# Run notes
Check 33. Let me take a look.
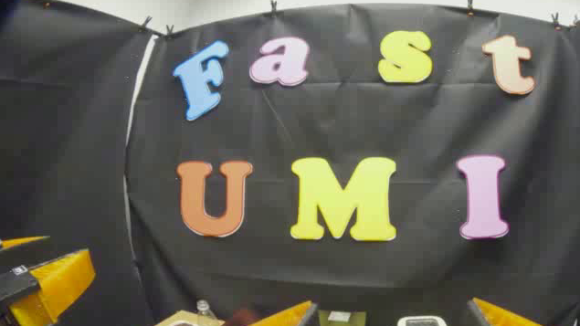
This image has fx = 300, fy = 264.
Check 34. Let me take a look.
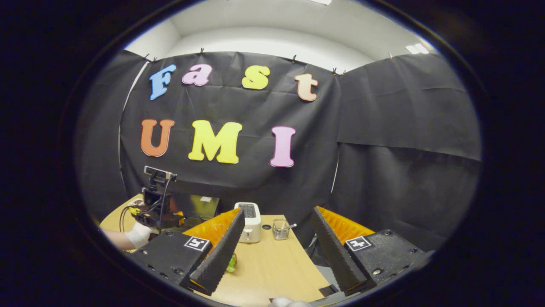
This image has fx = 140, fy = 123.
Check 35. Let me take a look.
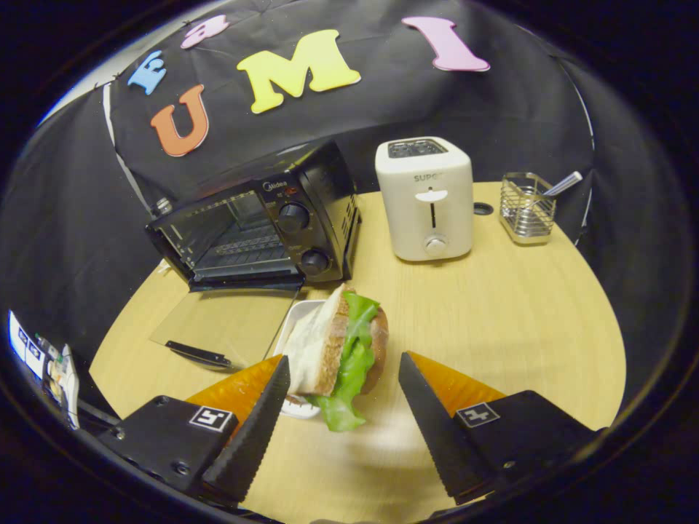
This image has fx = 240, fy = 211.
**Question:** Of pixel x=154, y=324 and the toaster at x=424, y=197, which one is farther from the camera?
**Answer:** pixel x=154, y=324

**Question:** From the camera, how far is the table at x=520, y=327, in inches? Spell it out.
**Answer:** eight inches

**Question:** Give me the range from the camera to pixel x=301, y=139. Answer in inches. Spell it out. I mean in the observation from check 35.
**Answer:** twenty-three inches

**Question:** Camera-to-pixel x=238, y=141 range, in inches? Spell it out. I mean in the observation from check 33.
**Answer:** forty-two inches

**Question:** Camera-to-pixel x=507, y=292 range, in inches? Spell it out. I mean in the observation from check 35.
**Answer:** ten inches

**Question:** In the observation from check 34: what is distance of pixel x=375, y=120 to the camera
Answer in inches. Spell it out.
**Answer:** twenty-seven inches

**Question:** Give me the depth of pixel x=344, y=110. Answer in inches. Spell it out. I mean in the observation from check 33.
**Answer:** thirty-nine inches

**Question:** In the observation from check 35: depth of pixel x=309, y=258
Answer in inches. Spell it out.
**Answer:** twelve inches

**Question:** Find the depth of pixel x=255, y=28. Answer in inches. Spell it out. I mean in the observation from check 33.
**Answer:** forty-five inches

